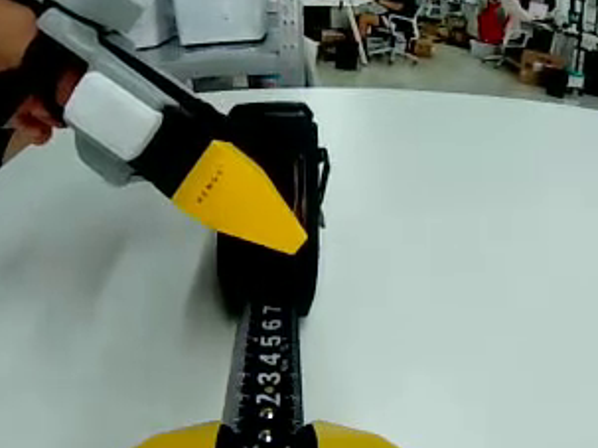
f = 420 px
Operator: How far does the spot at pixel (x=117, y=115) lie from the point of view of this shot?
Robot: The distance between the lens and the spot at pixel (x=117, y=115) is 13.5 cm.
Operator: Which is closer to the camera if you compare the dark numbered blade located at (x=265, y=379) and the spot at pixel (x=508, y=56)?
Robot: Looking at the dark numbered blade located at (x=265, y=379) and the spot at pixel (x=508, y=56), the camera sits closer to the dark numbered blade located at (x=265, y=379).
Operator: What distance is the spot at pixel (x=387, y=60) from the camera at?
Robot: From the viewpoint of this photo, the spot at pixel (x=387, y=60) is 426.0 cm away.
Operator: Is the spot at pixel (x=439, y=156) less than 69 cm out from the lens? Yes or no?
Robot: Yes
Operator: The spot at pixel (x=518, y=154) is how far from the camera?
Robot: The camera is separated from the spot at pixel (x=518, y=154) by 36.7 cm.
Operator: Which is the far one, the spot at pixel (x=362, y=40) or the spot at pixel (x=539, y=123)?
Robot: From the camera's viewpoint, the farther of the spot at pixel (x=362, y=40) and the spot at pixel (x=539, y=123) is the spot at pixel (x=362, y=40).
